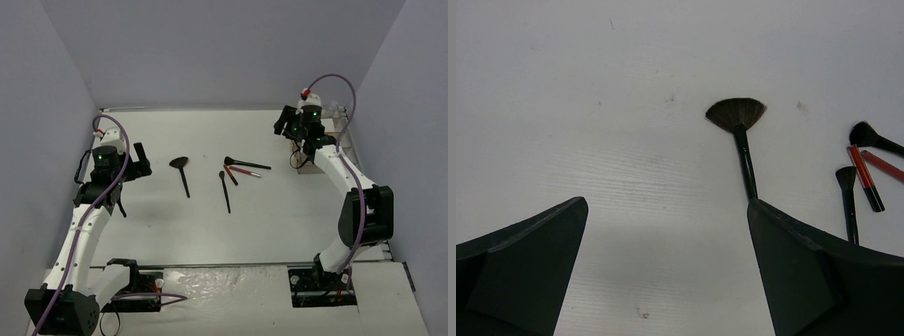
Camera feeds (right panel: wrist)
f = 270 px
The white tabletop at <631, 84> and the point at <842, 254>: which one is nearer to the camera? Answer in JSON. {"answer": "point at <842, 254>"}
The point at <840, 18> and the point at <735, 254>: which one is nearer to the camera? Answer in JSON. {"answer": "point at <735, 254>"}
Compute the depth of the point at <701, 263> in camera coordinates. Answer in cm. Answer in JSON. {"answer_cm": 34.1}
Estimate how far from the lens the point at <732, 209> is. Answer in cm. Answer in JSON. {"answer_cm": 35.8}
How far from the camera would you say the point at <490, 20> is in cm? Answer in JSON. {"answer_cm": 34.1}
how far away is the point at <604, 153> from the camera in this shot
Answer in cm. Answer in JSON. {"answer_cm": 34.1}
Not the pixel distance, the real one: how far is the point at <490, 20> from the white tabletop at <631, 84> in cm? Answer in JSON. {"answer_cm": 19.2}
